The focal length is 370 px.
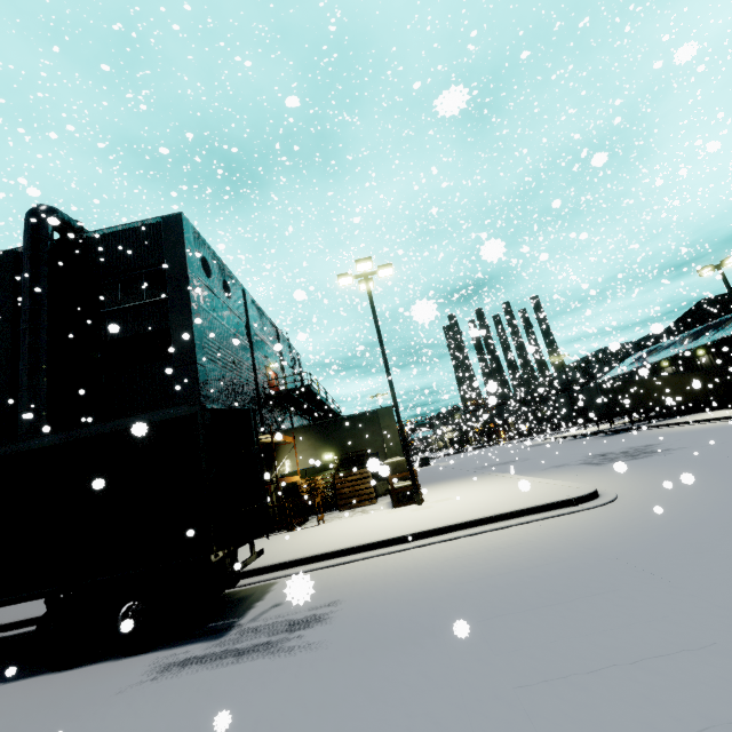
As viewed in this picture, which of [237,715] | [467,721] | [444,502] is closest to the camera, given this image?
[467,721]

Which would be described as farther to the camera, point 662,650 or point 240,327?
point 240,327

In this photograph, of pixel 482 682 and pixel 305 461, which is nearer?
pixel 482 682

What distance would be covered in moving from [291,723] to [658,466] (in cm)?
1403

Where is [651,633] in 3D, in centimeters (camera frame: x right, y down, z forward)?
(283, 265, 363)

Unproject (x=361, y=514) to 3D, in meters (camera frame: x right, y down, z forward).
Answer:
(-0.17, 6.46, 15.96)

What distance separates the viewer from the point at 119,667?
18.7ft

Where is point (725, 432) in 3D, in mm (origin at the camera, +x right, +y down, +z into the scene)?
(16831, 3131, 17125)

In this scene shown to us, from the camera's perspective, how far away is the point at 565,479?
45.6 feet

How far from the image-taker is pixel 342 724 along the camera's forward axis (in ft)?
10.9

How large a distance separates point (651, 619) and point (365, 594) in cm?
423

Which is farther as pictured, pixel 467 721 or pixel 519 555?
pixel 519 555

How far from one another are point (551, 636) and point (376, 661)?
196cm

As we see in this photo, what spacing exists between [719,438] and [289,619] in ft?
62.7

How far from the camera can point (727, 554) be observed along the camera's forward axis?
498cm

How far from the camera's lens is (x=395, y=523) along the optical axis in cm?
1117

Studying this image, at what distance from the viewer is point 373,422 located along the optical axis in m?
22.6

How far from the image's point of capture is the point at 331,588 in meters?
7.23

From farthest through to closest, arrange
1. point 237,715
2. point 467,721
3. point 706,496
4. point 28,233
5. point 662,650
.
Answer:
point 28,233 → point 706,496 → point 237,715 → point 662,650 → point 467,721

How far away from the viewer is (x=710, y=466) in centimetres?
1071

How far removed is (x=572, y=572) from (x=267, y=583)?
6.54 metres

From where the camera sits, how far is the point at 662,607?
4.03 metres

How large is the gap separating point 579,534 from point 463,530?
110 inches
